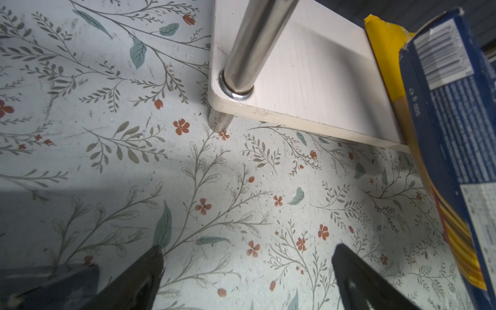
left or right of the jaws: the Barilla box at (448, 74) Right.
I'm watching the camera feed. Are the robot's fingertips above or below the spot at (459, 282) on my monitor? Above.
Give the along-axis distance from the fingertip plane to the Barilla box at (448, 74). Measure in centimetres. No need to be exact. Around 9 centimetres.
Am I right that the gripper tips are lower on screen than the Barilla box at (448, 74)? Yes.
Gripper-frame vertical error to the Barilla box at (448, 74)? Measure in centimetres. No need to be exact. Up: 8 centimetres.
